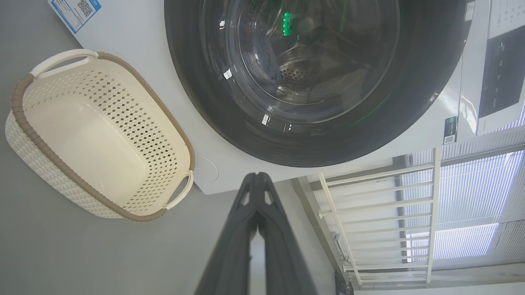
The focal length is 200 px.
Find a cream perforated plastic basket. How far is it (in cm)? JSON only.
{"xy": [95, 134], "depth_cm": 41.1}
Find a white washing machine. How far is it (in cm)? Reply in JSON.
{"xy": [307, 87], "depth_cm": 41.6}
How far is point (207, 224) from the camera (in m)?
0.63
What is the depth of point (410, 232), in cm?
158.1
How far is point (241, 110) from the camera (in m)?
0.40
